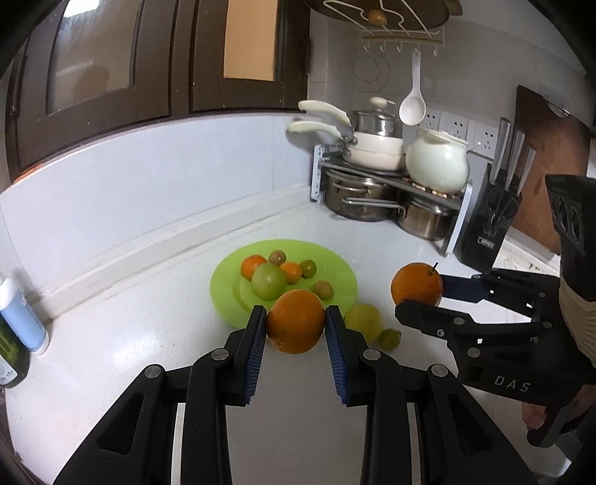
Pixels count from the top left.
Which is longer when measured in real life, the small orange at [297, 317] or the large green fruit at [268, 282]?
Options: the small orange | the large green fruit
the large green fruit

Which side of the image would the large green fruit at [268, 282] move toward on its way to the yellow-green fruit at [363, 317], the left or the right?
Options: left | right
right

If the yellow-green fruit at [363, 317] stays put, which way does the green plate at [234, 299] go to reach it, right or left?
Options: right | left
right

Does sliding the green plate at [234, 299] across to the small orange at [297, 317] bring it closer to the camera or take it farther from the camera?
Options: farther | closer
closer

